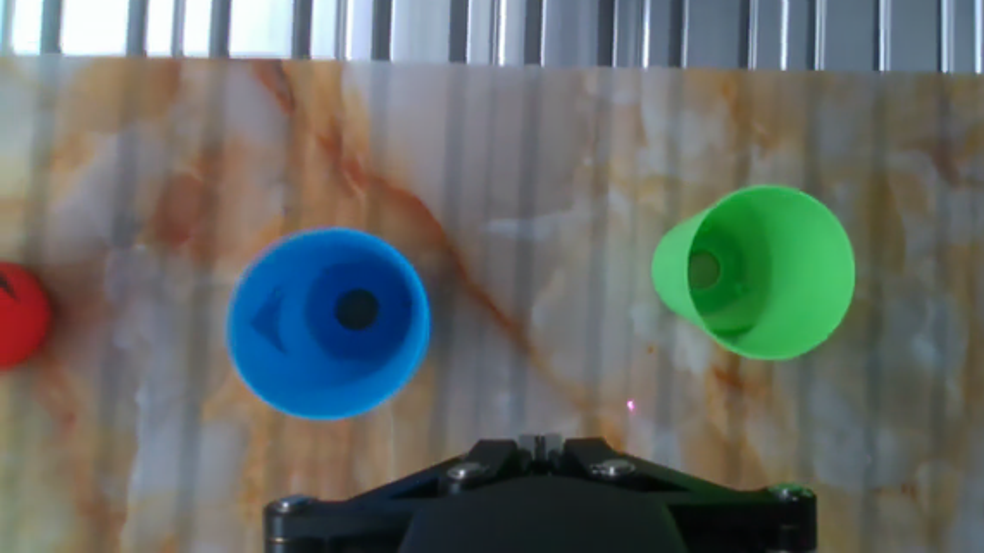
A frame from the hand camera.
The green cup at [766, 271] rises 9 centimeters from the tabletop.
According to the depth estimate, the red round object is 35 centimeters from the camera.
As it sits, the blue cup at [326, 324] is 9 centimeters tall.
